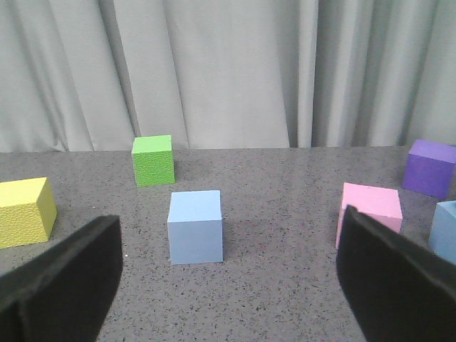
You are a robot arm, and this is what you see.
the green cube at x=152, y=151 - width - 5.9 centimetres
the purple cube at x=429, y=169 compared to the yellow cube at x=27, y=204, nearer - the yellow cube
